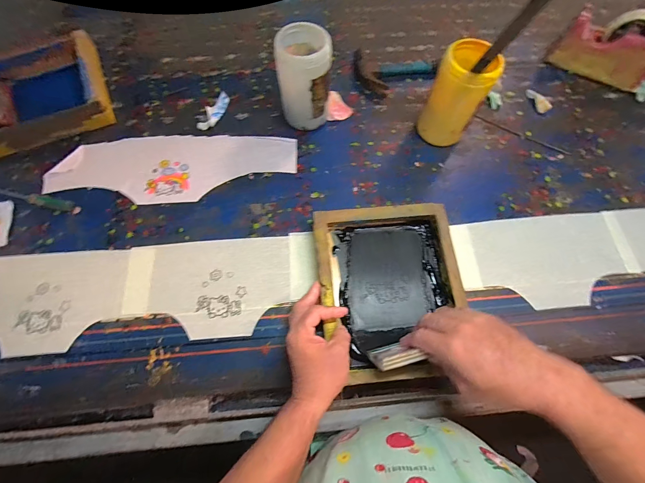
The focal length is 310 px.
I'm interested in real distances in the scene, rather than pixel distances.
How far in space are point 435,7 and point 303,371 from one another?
92.7 cm

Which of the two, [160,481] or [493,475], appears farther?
[160,481]

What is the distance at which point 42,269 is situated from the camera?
1.652 feet

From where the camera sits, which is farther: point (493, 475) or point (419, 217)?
point (419, 217)

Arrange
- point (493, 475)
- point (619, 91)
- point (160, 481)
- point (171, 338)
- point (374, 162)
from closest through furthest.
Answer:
point (493, 475) < point (171, 338) < point (374, 162) < point (619, 91) < point (160, 481)

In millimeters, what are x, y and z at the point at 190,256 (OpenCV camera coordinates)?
(-226, 26, 526)

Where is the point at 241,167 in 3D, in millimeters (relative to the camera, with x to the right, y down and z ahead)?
(-156, -143, 593)

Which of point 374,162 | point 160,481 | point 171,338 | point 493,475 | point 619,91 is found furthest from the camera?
point 160,481

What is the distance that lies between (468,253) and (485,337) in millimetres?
240

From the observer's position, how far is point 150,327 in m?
0.487

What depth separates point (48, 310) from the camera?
48.9 cm

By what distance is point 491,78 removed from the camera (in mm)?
477

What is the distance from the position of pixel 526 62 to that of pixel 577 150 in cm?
25.5

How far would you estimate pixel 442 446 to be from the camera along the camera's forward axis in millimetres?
337

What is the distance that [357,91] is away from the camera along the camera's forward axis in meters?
0.682

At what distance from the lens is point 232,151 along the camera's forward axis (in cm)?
60.1

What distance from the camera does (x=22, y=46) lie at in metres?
0.672

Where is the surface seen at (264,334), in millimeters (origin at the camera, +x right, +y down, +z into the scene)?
(-92, 148, 489)

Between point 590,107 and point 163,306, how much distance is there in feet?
3.103

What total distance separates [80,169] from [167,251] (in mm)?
258

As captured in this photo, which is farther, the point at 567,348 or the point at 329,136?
the point at 329,136

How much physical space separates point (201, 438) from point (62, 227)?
44.0 cm

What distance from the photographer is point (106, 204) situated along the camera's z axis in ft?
1.849
